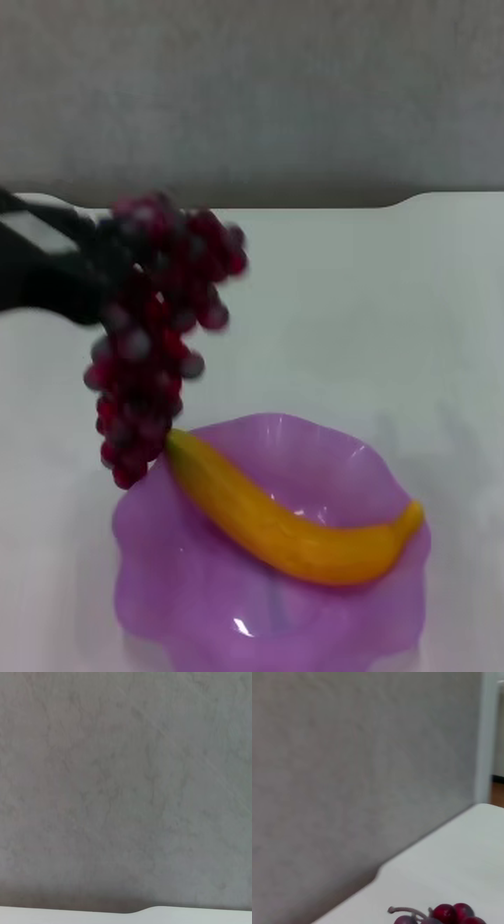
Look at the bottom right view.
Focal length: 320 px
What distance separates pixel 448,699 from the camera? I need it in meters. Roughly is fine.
Approximately 0.73 meters.
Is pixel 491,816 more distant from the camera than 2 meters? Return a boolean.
false
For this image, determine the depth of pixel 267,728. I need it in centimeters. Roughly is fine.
48 centimeters, roughly.
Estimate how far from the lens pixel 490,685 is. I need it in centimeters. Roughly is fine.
It's 81 centimeters away.
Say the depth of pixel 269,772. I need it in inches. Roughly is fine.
20 inches, roughly.
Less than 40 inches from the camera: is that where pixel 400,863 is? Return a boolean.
true
